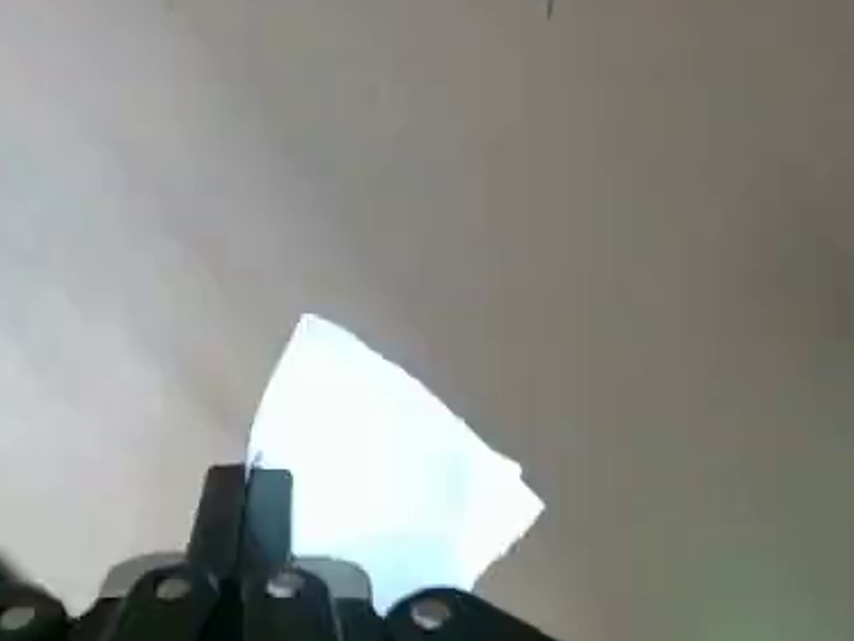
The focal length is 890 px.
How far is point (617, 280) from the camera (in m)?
0.360
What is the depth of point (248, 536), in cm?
12.2
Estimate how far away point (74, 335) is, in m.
0.362
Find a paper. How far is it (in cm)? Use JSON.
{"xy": [404, 493], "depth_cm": 16.5}
